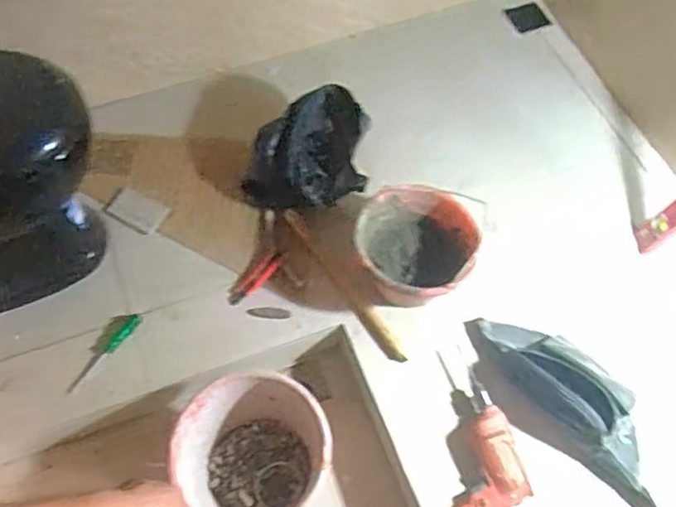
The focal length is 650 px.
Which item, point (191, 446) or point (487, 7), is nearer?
point (191, 446)

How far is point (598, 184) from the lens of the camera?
5.356 ft

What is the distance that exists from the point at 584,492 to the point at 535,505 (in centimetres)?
9.5

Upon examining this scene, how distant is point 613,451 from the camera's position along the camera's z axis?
3.848 ft

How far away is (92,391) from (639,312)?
46.75 inches

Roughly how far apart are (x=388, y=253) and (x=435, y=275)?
0.359 ft

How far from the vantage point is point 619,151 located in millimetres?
1675

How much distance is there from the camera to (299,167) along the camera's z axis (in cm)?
145.7

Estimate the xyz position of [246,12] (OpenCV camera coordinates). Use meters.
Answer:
(-0.238, -0.627, 1.697)

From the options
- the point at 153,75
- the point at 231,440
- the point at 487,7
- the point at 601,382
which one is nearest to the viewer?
the point at 601,382

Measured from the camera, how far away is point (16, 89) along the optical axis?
1203 millimetres

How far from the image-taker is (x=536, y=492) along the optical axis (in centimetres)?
116.3

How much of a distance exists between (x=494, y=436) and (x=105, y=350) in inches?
31.05

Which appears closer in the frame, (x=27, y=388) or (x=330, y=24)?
(x=27, y=388)

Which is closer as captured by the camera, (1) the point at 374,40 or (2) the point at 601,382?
(2) the point at 601,382

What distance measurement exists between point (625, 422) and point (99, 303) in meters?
1.067

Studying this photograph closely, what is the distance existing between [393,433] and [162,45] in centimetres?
113.7

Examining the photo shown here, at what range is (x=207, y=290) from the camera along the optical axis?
1.409 metres

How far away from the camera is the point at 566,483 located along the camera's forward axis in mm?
1175

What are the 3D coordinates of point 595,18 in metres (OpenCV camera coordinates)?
(0.723, -0.660, 1.832)

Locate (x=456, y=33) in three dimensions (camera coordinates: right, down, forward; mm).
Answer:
(356, -659, 1951)

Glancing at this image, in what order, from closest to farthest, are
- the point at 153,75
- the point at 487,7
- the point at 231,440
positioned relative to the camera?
the point at 231,440, the point at 153,75, the point at 487,7

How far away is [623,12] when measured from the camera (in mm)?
1788
